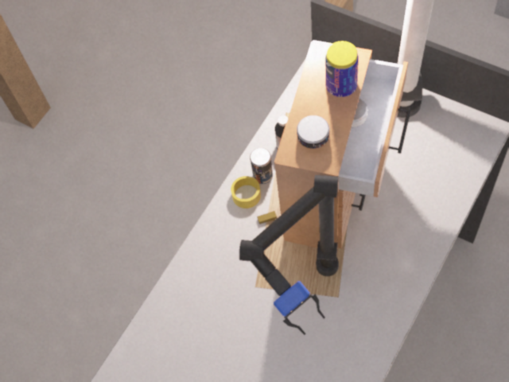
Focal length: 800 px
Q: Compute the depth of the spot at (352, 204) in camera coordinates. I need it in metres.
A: 2.45m
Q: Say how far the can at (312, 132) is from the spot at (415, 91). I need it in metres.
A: 0.64m
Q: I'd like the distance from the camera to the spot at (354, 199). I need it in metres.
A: 2.52m
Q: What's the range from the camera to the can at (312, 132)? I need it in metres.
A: 2.06m
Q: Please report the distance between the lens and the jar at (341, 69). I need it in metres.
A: 2.04m
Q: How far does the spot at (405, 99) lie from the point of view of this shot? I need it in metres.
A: 2.58m
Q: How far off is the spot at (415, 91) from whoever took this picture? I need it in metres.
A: 2.56m
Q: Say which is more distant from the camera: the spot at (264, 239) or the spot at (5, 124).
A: the spot at (5, 124)
